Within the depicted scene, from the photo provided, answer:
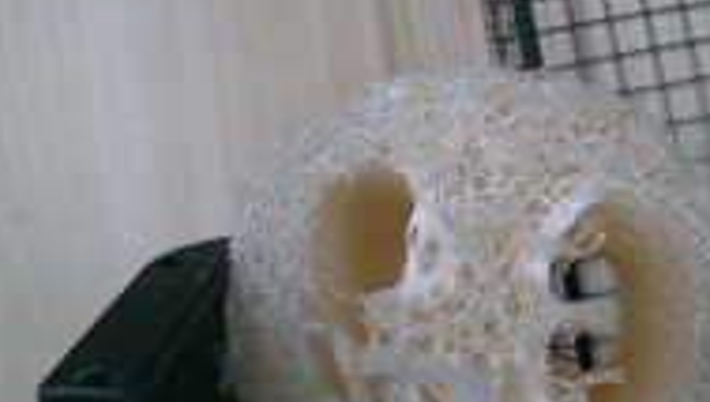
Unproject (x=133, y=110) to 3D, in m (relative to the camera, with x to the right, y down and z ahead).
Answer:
(-0.074, -0.030, 0.283)

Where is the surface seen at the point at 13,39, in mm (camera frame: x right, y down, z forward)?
(-117, -55, 290)

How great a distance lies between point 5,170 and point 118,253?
48mm

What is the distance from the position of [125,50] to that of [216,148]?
47 millimetres

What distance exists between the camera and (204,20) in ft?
0.938

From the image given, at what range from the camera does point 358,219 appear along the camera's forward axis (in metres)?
0.087

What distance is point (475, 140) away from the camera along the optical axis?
0.276ft

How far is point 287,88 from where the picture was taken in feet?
0.919

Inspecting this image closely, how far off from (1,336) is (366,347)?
0.751 feet

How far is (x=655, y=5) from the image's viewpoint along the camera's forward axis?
27.4 cm

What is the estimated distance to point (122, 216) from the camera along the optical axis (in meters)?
0.278

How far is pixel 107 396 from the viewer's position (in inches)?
2.64

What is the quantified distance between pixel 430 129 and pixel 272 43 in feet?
0.676

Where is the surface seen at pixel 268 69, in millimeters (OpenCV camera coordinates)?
(-29, -44, 282)

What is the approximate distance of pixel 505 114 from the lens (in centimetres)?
8.5

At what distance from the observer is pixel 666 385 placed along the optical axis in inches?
3.17

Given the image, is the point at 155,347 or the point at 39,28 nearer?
the point at 155,347

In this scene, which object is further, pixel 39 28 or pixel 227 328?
pixel 39 28

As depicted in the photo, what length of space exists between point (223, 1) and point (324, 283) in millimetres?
220

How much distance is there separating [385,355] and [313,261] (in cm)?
1.2
